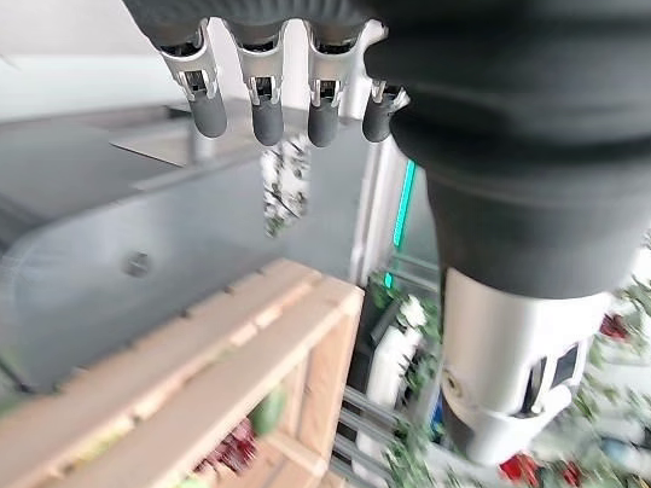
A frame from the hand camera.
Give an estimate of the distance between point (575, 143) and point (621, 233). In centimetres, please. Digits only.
2.3
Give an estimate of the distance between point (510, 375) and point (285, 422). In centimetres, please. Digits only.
64.3
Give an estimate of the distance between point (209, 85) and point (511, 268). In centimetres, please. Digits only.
12.7
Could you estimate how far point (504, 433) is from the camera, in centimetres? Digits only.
10.2
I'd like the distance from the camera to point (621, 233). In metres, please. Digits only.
0.067
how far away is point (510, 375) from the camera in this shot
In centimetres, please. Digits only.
9.0
